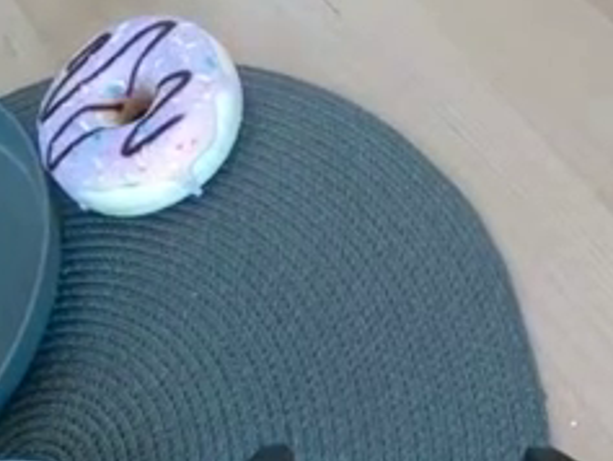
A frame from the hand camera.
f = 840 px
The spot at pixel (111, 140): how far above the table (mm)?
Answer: 31
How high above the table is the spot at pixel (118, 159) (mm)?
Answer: 31
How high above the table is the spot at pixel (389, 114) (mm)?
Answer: 0
